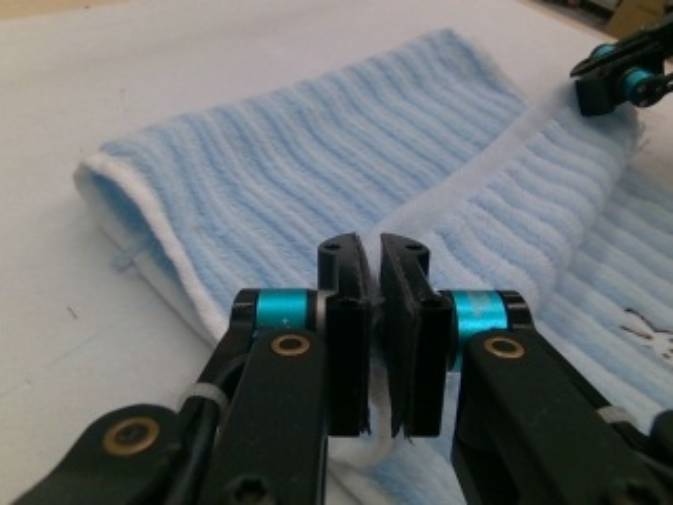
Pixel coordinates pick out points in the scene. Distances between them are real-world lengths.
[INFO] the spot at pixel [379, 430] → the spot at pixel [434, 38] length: 26.3 centimeters
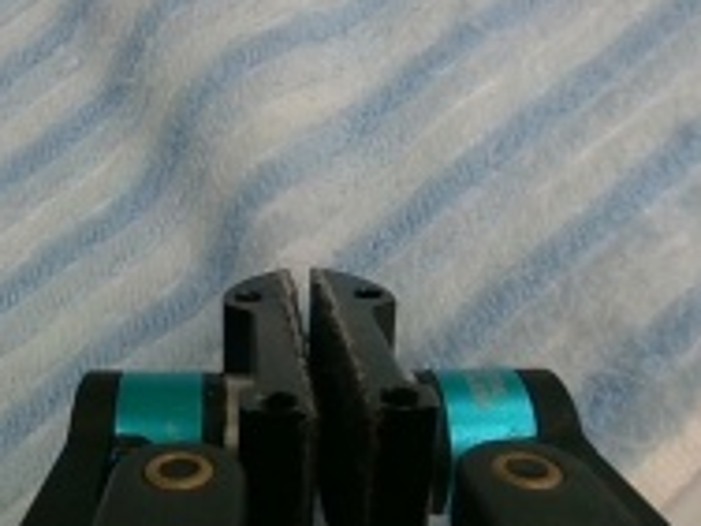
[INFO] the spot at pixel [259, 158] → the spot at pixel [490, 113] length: 4.3 centimeters
